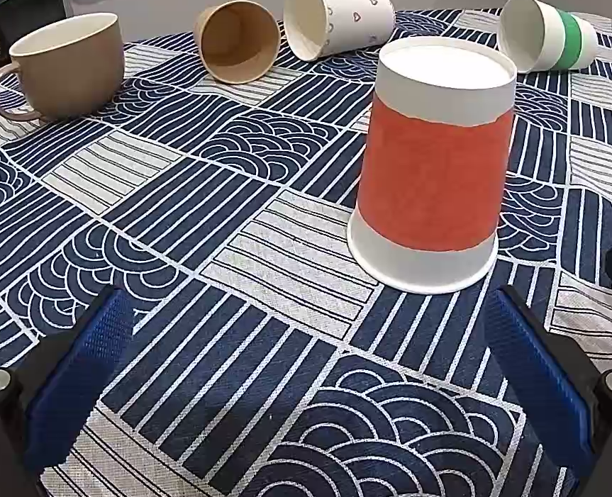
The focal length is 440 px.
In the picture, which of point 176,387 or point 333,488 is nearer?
point 333,488

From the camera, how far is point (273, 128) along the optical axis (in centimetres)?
28.4

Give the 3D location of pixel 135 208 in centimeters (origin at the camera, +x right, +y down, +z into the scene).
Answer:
(-9.4, -2.0, 22.8)

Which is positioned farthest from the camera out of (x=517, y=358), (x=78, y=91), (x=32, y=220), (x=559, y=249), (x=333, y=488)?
(x=78, y=91)

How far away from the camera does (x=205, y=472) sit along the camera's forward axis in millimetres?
130

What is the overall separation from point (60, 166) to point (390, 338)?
0.236m

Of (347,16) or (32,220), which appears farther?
(347,16)

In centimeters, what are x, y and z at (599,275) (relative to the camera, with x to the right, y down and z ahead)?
(14.1, 2.0, 17.8)

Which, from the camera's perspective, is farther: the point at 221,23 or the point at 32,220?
the point at 221,23

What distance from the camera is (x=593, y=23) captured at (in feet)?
1.562

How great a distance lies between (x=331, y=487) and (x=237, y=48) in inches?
13.78

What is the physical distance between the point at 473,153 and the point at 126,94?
0.299 meters

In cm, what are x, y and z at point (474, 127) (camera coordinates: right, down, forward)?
(5.7, -3.9, 13.5)

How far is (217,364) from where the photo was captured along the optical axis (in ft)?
0.524

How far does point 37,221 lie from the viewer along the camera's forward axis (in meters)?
0.218

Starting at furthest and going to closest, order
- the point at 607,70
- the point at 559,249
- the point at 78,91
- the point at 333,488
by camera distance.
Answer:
the point at 607,70
the point at 78,91
the point at 559,249
the point at 333,488

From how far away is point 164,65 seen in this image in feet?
1.254

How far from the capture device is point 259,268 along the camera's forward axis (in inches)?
7.67

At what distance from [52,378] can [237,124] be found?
0.240m

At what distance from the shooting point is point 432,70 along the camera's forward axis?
5.34 inches

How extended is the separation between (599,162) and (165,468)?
0.296 metres

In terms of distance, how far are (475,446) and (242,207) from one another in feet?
0.524

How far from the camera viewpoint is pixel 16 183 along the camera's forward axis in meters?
0.249
